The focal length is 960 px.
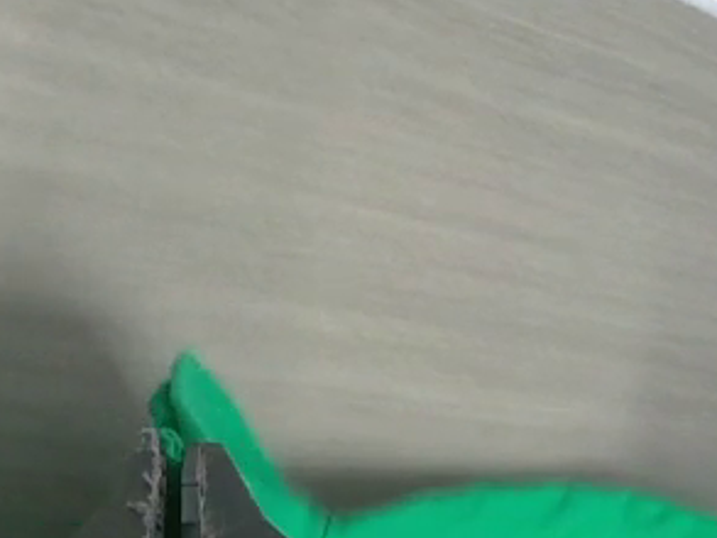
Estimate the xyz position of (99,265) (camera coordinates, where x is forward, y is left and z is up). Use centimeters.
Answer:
(31.4, 8.7, 0.1)

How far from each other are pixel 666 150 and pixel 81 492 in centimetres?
32.1

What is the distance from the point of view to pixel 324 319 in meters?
0.365

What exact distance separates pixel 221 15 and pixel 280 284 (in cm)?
9.9

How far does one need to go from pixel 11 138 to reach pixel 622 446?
30.6cm

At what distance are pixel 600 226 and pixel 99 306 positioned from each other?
0.794 ft

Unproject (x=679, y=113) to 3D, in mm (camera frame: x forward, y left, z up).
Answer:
(491, -150, 73)

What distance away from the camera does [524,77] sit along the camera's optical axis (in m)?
0.432

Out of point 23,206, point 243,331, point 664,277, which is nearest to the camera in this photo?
point 23,206

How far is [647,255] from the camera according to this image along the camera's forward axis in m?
0.473

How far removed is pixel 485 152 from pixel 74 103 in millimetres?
179

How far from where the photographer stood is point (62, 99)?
1.014 feet

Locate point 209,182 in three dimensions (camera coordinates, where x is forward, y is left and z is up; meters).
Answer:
(0.340, 0.053, 0.031)

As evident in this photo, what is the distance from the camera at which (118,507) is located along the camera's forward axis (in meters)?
0.107

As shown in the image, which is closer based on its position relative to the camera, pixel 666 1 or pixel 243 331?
pixel 243 331

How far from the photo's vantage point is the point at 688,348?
0.487 meters

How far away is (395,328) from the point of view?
1.261ft

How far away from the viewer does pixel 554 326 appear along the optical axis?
0.436m

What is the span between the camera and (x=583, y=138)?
45.2 cm

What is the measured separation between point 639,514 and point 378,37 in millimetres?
224

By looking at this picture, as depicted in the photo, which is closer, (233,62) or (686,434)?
(233,62)

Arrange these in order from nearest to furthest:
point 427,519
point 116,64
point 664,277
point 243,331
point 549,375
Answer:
point 116,64 < point 243,331 < point 427,519 < point 549,375 < point 664,277
